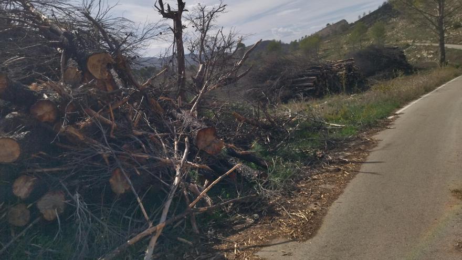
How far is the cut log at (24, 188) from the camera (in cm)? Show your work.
Endpoints: (29, 174), (19, 197)
Physical span: about 30.2 cm
Apparent span = sqrt((29 - 19)^2 + (197 - 174)^2) = 25 px
Focal length: about 420 px
Depth = focal length * physical span / apparent span = 420 * 30.2 / 25 = 507.4 cm
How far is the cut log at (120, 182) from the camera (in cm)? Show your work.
Endpoints: (113, 171), (124, 192)
Physical span: about 30.9 cm
Apparent span = sqrt((124 - 113)^2 + (192 - 171)^2) = 24 px
Depth = focal length * physical span / apparent span = 420 * 30.9 / 24 = 540.8 cm
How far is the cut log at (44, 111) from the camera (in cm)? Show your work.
Endpoints: (30, 111), (57, 111)
Physical span: about 34.9 cm
Apparent span = 57 - 30 = 27 px
Depth = focal length * physical span / apparent span = 420 * 34.9 / 27 = 542.9 cm
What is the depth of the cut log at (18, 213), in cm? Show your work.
Endpoints: (18, 203), (18, 226)
Physical span: about 26.8 cm
Apparent span = 226 - 203 = 23 px
Depth = focal length * physical span / apparent span = 420 * 26.8 / 23 = 489.4 cm
